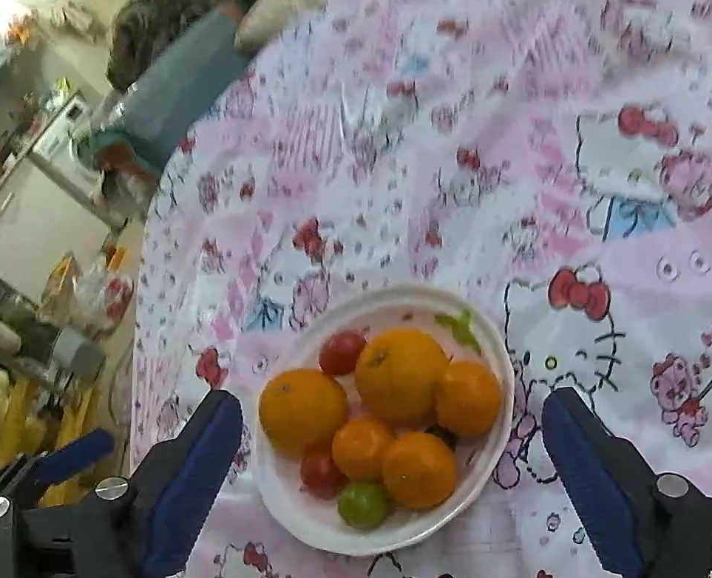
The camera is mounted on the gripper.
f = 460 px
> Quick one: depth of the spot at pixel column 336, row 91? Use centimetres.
57 centimetres
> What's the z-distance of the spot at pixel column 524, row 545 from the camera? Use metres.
0.20 metres
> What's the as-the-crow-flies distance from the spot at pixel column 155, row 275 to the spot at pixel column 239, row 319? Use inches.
7 inches
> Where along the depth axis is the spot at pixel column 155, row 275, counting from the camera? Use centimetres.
54 centimetres
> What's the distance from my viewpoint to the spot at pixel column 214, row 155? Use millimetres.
567 millimetres
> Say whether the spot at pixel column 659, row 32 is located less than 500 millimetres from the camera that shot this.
Yes
